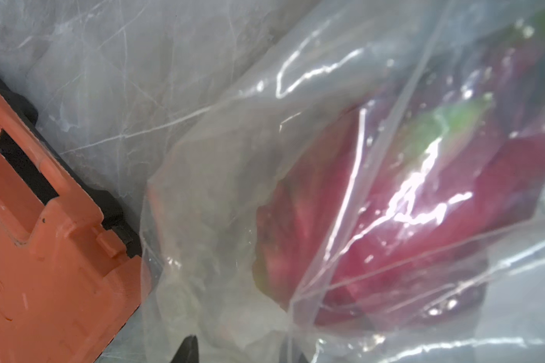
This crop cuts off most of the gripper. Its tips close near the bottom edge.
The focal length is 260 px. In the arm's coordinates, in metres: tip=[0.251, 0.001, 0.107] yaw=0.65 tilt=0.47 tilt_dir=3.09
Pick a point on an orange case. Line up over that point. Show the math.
Orange case: at (34, 276)
Where the gripper would land: (287, 260)
Offset right in the picture ≈ -0.179 m
Offset up in the picture ≈ -0.015 m
Picture right, in the arm's axes = (cos(yaw), sin(yaw)) = (cos(0.65), sin(0.65)) = (0.796, 0.605)
Picture up, in the arm's axes = (-sin(yaw), cos(yaw)) = (-0.605, 0.796)
Move = offset right × picture right + offset up × picture up = -0.179 × (0.796, 0.605) + (-0.015) × (-0.605, 0.796) = (-0.133, -0.120) m
Goal = tip + move = (0.251, 0.001) + (-0.133, -0.120) = (0.118, -0.119) m
Length of the move = √((-0.133)² + (-0.120)²) = 0.179 m
Lined up already (within 0.02 m)? 0.179 ≥ 0.02, so no
